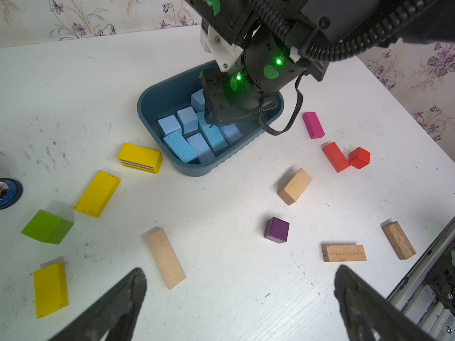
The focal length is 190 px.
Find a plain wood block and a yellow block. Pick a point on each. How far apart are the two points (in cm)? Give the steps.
Plain wood block: at (168, 263), depth ~ 26.6 cm
Yellow block: at (95, 197), depth ~ 27.9 cm
Offset in the image plane ~ 13.9 cm
Depth offset = 27.9 - 26.6 = 1.3 cm
Total distance = sqrt(offset in the image plane**2 + depth offset**2) = sqrt(13.9**2 + 1.3**2) = 14.0 cm
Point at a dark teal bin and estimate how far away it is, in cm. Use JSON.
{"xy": [166, 97], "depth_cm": 34.6}
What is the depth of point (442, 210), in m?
0.44
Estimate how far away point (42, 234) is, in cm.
23.6
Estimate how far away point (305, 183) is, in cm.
35.0
